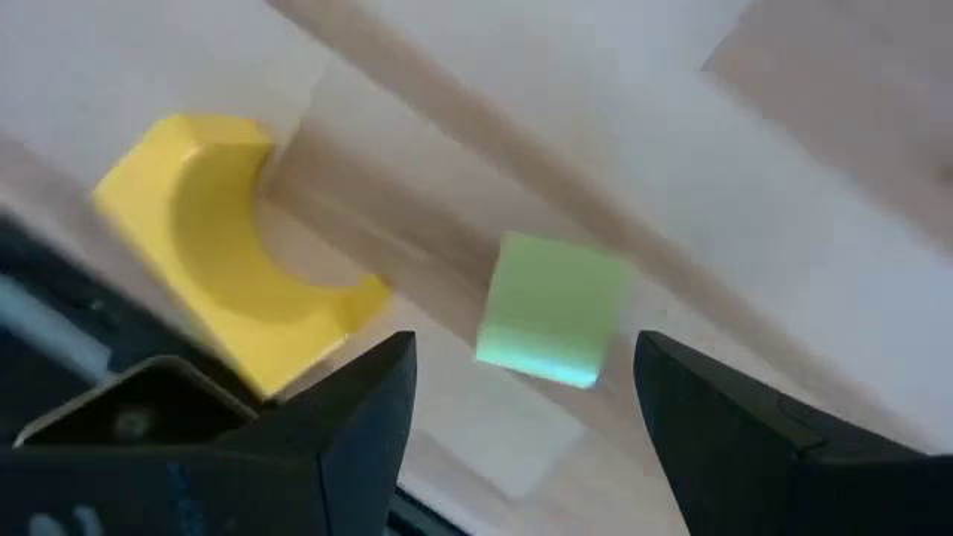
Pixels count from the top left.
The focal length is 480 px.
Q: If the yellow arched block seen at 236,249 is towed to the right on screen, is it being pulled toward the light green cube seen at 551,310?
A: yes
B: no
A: A: yes
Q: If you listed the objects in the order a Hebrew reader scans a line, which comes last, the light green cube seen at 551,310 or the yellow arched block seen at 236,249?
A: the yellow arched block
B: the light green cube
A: A: the yellow arched block
